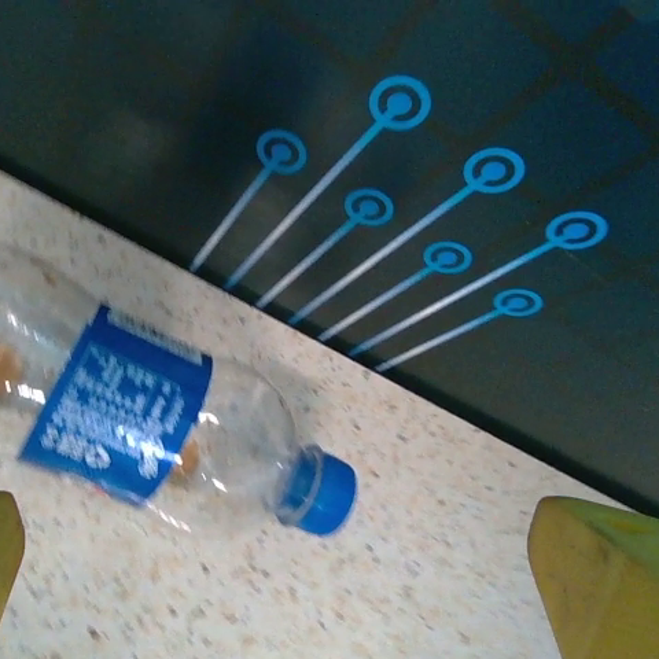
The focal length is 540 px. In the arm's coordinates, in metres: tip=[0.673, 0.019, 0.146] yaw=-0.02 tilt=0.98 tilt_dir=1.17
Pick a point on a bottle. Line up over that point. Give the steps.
Bottle: pixel (179, 431)
Going straight down, the gripper lands at: (112, 540)
Gap right in the picture ≈ 0.002 m
Gap up in the picture ≈ 0.030 m
Picture right, in the arm's axes = (cos(yaw), sin(yaw)) = (cos(-0.02), sin(-0.02)) = (1.000, -0.020)
Picture up, in the arm's axes = (-sin(yaw), cos(yaw)) = (0.020, 1.000)
Move = gap right * picture right + gap up * picture up = 0.002 * (1.000, -0.020) + 0.030 * (0.020, 1.000) = (0.003, 0.030) m
Target = tip + move = (0.673, 0.019) + (0.003, 0.030) = (0.676, 0.049) m
Length of the move = sqrt(0.003^2 + 0.030^2) = 0.030 m
Lined up to begin with (within 0.02 m)? 0.030 >= 0.02, so no
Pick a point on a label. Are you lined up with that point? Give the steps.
Label: pixel (116, 422)
Going straight down, the gripper lands at: (112, 540)
Gap right in the picture ≈ -0.016 m
Gap up in the picture ≈ 0.031 m
Picture right, in the arm's axes = (cos(yaw), sin(yaw)) = (cos(-0.02), sin(-0.02)) = (1.000, -0.020)
Picture up, in the arm's axes = (-sin(yaw), cos(yaw)) = (0.020, 1.000)
Move = gap right * picture right + gap up * picture up = -0.016 * (1.000, -0.020) + 0.031 * (0.020, 1.000) = (-0.015, 0.031) m
Target = tip + move = (0.673, 0.019) + (-0.015, 0.031) = (0.658, 0.050) m
Length of the move = sqrt((-0.015)^2 + 0.031^2) = 0.034 m
Lined up (within 0.02 m)? 0.034 >= 0.02, so no
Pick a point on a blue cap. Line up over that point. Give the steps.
Blue cap: pixel (323, 486)
Going straight down, the gripper lands at: (112, 540)
Gap right in the picture ≈ 0.064 m
Gap up in the picture ≈ 0.019 m
Picture right, in the arm's axes = (cos(yaw), sin(yaw)) = (cos(-0.02), sin(-0.02)) = (1.000, -0.020)
Picture up, in the arm's axes = (-sin(yaw), cos(yaw)) = (0.020, 1.000)
Move = gap right * picture right + gap up * picture up = 0.064 * (1.000, -0.020) + 0.019 * (0.020, 1.000) = (0.064, 0.018) m
Target = tip + move = (0.673, 0.019) + (0.064, 0.018) = (0.737, 0.037) m
Length of the move = sqrt(0.064^2 + 0.018^2) = 0.066 m
Lined up to begin with (within 0.02 m)? 0.066 >= 0.02, so no
